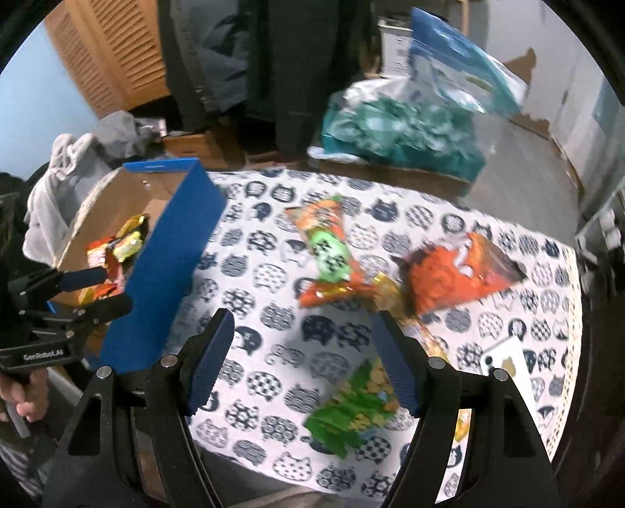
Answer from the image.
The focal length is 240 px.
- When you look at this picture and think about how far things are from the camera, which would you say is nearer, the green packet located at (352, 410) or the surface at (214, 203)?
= green packet located at (352, 410)
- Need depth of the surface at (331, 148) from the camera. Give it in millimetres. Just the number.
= 453
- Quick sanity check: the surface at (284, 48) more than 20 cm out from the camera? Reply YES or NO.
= YES
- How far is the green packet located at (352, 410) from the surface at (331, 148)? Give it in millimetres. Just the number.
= 446
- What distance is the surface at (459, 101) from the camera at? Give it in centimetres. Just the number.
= 27.0
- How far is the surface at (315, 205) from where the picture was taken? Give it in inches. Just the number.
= 11.8
